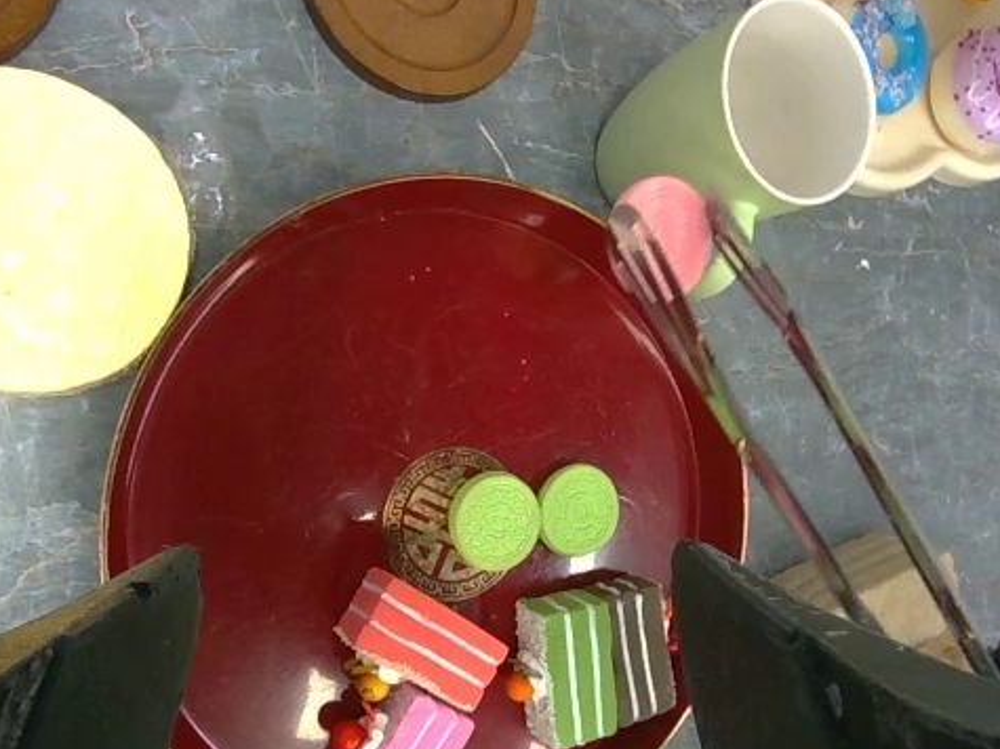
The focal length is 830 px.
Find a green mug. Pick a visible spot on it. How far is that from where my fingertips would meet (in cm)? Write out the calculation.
Where the fingertips would meet: pixel (432, 563), depth ≈ 14.9 cm
Green mug: pixel (756, 114), depth ≈ 37.5 cm
Ahead = object depth - fingertip depth = 37.5 - 14.9 = 22.6 cm
Right of the fingertips ≈ 14.5 cm
Down from the fingertips ≈ -17.5 cm
Straight-line distance = √(ahead² + right² + down²) = √(22.6² + 14.5² + (-17.5)²) = 32.1 cm
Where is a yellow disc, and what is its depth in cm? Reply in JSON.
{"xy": [7, 219], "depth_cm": 26.5}
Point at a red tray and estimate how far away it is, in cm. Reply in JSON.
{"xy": [405, 320], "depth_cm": 36.3}
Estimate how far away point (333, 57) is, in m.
0.348
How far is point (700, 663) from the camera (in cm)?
13.2
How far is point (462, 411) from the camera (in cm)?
37.6
